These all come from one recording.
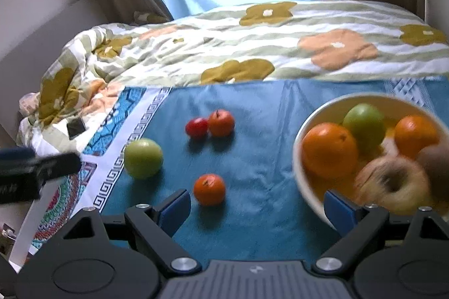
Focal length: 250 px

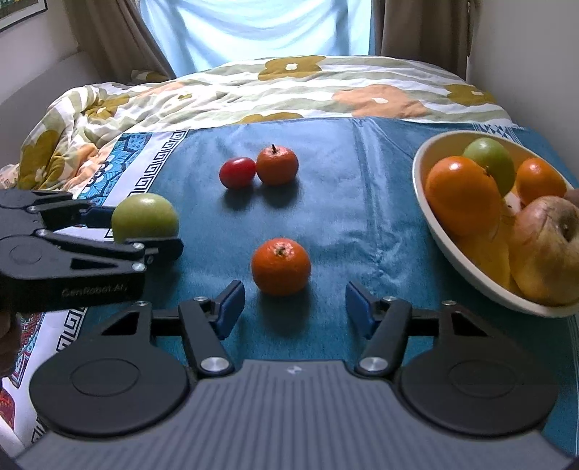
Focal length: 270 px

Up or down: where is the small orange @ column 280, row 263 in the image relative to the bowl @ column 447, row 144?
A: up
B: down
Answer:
B
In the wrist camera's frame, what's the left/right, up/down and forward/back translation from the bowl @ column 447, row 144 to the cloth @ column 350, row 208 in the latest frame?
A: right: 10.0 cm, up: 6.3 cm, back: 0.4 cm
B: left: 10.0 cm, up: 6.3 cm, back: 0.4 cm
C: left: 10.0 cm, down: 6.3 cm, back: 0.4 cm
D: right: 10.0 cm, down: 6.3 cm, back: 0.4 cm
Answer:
C
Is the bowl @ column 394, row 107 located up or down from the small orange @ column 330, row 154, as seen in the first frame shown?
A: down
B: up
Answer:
B
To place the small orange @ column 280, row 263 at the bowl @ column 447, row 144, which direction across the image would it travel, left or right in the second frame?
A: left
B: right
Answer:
B
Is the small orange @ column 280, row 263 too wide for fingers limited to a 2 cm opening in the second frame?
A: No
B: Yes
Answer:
B
